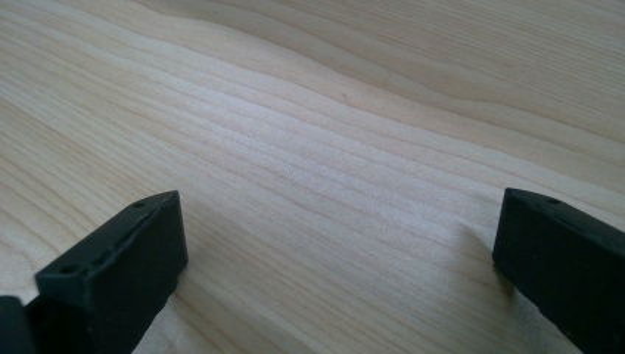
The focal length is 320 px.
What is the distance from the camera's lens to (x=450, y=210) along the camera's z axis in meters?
0.105

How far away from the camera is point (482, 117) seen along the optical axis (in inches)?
4.79

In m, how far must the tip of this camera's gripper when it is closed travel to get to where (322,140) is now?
0.021

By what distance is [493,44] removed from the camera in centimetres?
14.0

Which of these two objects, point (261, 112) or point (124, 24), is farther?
point (124, 24)

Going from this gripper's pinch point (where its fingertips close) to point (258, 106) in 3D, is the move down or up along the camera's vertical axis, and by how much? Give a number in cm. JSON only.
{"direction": "up", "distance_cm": 3.3}

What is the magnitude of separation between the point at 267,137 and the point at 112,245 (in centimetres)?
6.8

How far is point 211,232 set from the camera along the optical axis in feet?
0.330

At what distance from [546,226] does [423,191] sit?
4.2 cm

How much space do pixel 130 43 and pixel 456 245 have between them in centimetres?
15.2

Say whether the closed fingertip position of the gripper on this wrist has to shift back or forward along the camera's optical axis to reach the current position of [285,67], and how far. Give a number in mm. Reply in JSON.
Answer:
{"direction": "forward", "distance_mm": 20}

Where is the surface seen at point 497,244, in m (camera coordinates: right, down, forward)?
(0.051, 0.019, 0.088)

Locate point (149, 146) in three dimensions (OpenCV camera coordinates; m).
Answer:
(-0.058, -0.011, 0.115)

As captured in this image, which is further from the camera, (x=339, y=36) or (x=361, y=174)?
(x=339, y=36)

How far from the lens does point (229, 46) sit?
5.43 inches

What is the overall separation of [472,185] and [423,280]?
0.125 ft

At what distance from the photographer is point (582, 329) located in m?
0.062

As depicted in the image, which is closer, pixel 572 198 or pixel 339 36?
pixel 572 198

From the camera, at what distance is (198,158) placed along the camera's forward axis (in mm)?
113

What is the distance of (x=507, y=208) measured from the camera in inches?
3.08

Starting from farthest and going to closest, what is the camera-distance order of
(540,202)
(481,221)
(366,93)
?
(366,93) > (481,221) > (540,202)

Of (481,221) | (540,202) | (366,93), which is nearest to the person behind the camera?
(540,202)

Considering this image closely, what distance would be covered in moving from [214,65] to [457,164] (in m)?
0.103

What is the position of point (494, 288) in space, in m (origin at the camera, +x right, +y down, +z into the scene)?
(0.054, 0.033, 0.094)

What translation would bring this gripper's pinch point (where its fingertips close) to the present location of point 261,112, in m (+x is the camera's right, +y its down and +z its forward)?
(-0.028, -0.031, 0.009)

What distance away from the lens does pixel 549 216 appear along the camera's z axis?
6.7 centimetres

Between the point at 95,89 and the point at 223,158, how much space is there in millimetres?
64
